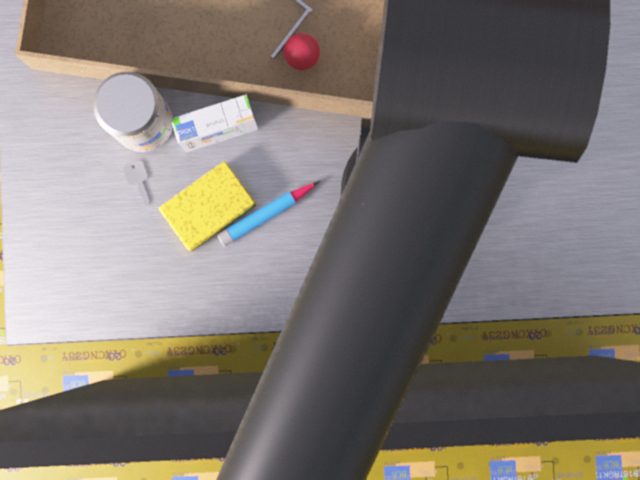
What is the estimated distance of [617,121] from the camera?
1337mm

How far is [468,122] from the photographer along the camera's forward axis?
65.9 centimetres

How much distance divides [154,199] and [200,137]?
104 millimetres

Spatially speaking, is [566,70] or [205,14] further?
[205,14]

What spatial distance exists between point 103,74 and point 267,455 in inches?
27.76

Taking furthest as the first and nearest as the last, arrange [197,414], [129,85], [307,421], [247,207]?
[247,207], [129,85], [197,414], [307,421]

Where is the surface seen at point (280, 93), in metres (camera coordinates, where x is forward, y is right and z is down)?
(1.269, -0.041, -0.153)

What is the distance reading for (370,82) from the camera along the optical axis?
1.338m

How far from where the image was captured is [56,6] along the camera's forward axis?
1.344 m

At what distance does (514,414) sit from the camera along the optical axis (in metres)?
0.954

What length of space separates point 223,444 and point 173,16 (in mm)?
585

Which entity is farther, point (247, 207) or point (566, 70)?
point (247, 207)

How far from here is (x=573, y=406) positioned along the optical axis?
100.1cm

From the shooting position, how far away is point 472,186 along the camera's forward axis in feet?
2.202

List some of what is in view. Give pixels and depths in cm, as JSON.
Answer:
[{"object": "key", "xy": [137, 178], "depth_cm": 133.2}, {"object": "sponge", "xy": [207, 206], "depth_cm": 130.7}]

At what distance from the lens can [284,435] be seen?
703 mm

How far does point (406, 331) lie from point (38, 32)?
786 millimetres

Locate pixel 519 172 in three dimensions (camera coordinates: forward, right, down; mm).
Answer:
(1334, 219, -74)
